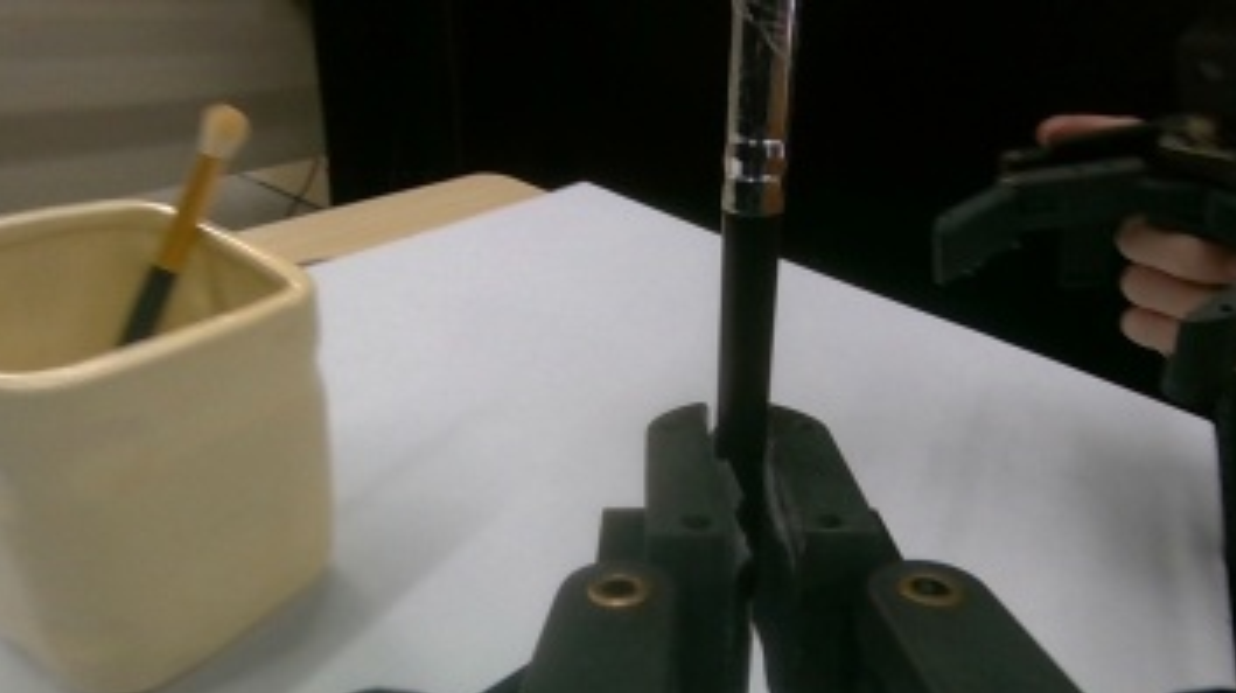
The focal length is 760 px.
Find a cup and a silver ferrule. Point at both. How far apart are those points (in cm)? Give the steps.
Cup: pixel (124, 505), depth ≈ 17.4 cm
Silver ferrule: pixel (765, 152), depth ≈ 7.9 cm
Difference in the image plane ≈ 14.3 cm
Depth difference = 17.4 − 7.9 = 9.5 cm
Distance = √(difference in the image plane² + depth difference²) = √(14.3² + 9.5²) = 17.2 cm
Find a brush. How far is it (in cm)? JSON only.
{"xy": [222, 120], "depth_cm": 20.7}
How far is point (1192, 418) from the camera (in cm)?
49.1
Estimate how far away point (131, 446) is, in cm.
16.8
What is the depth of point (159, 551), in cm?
18.7
